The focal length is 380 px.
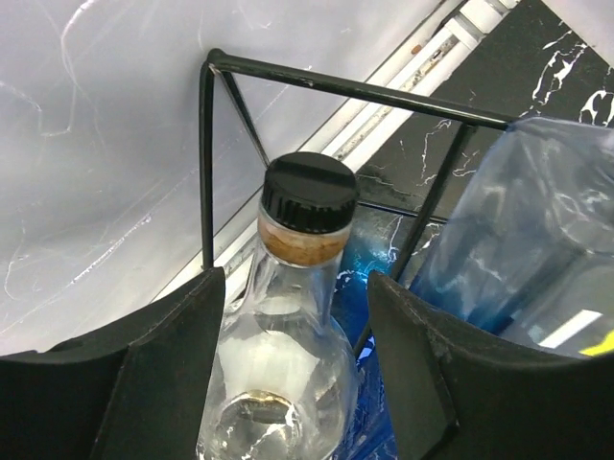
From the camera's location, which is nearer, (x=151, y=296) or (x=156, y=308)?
(x=156, y=308)

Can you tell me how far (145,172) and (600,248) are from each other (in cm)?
14.7

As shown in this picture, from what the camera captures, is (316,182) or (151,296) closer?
(316,182)

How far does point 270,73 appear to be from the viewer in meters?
0.114

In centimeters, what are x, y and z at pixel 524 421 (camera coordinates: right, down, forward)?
(3.1, 2.6, 5.2)

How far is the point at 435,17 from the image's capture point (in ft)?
1.082

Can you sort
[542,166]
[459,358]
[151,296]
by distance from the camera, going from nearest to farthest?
[459,358]
[542,166]
[151,296]

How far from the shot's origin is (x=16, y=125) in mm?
85

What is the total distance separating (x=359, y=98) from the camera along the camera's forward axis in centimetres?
11.6

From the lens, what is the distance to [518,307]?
0.099 metres

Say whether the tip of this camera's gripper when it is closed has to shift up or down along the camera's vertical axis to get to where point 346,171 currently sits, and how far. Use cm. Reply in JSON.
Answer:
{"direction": "up", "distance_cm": 3.7}

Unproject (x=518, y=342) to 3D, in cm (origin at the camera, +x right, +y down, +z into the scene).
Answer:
(6.0, 3.0, 10.3)

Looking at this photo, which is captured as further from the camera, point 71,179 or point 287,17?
point 287,17

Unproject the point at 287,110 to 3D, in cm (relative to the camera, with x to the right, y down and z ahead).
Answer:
(-0.8, -7.4, 22.7)

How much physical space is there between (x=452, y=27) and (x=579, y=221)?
310 millimetres

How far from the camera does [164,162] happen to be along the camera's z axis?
157 millimetres

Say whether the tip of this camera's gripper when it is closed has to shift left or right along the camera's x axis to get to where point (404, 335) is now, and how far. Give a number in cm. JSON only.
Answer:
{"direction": "right", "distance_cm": 2.9}

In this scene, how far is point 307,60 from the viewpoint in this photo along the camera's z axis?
0.626 feet

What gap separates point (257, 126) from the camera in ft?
0.686

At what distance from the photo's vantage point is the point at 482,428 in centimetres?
6.1

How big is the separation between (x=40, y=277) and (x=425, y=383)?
0.148 m

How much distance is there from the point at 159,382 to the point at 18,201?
0.069 metres

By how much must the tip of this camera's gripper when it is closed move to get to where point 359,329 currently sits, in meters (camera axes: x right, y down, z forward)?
(0.051, 0.061, 0.161)

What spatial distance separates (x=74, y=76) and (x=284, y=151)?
0.724ft

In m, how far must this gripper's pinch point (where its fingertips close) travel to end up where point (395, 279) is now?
0.046

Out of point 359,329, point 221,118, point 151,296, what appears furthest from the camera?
point 151,296

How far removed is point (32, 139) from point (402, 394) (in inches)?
4.51
